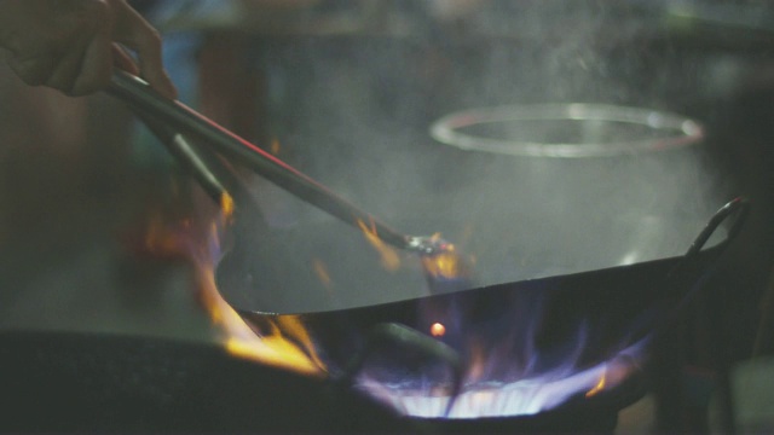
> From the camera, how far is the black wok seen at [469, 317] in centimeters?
82.0 cm
